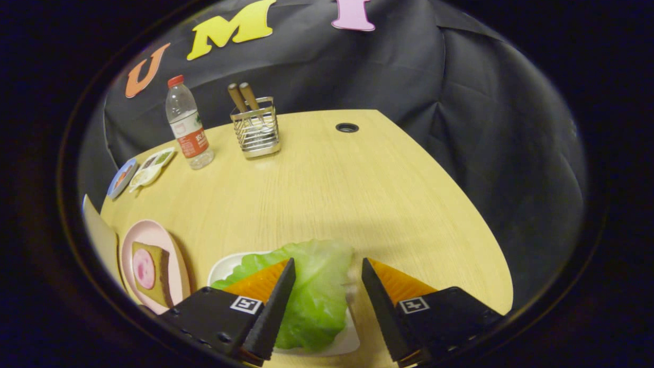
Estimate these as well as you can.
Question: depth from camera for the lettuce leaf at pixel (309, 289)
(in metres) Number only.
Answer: 0.118

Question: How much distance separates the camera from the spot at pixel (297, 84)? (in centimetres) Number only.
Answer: 52.3

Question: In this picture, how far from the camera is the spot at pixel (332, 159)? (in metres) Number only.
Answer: 0.298

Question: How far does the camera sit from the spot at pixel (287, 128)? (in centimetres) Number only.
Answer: 40.1

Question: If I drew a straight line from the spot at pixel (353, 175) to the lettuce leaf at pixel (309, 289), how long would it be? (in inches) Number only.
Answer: 7.8

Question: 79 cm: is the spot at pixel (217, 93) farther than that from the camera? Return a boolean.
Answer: false

